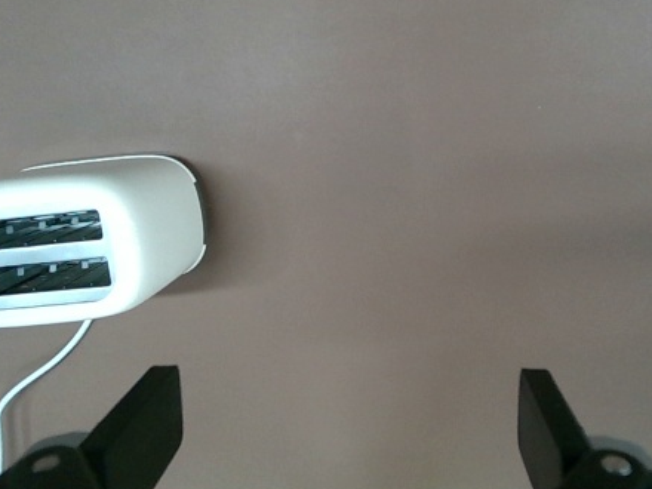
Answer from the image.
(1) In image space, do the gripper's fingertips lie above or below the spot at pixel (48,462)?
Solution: In the photo, the gripper's fingertips are above the spot at pixel (48,462).
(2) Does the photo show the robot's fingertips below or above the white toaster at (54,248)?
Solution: In the photo, the robot's fingertips are below the white toaster at (54,248).
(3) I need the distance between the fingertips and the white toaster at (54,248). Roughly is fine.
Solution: That's about 43 centimetres.
